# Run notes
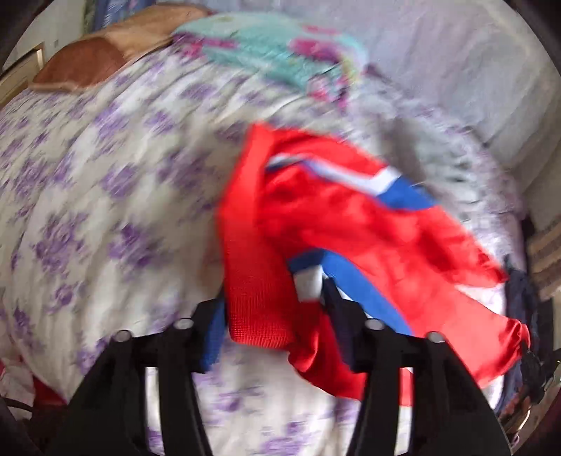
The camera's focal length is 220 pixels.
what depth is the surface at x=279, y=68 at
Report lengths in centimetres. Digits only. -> 34.1
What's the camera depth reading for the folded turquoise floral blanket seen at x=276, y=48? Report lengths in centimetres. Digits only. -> 31.6
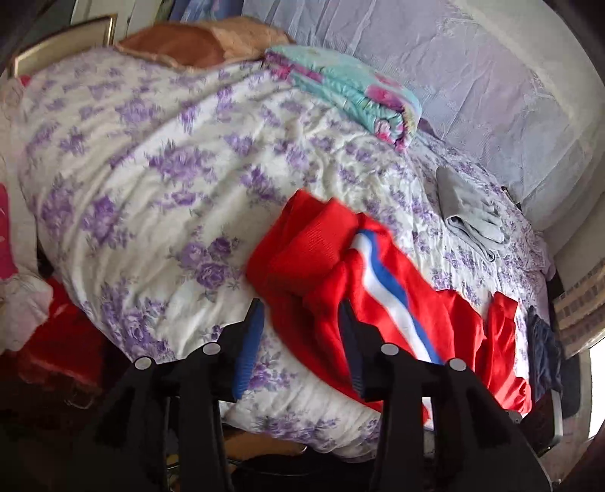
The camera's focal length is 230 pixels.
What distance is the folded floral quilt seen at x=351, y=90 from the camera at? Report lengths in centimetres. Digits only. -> 46.5
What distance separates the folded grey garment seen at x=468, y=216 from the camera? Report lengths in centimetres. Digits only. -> 39.8
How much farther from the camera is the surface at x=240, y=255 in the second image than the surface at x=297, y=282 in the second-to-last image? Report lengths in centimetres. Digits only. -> 6.1
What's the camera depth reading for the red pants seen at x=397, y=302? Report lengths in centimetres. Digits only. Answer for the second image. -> 18.0
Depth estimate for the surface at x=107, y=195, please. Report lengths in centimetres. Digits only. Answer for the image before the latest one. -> 15.5
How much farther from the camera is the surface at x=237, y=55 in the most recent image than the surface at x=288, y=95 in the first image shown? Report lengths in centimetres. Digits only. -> 9.5
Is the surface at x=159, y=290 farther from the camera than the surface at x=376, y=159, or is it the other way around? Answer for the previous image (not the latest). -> surface at x=376, y=159
